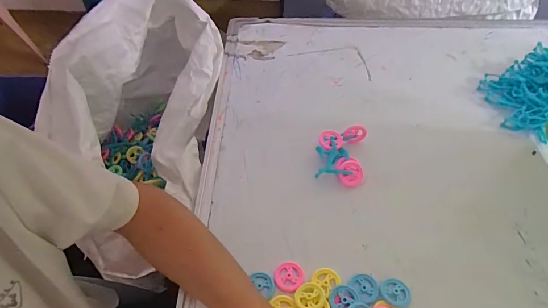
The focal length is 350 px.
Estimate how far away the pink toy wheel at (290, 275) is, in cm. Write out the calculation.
Edge pixels: (289, 260), (289, 293)
Physical span ≈ 3.2 cm
Apparent span = 293 - 260 = 33 px
Depth = focal length × physical span / apparent span = 350 × 3.2 / 33 = 33.9 cm
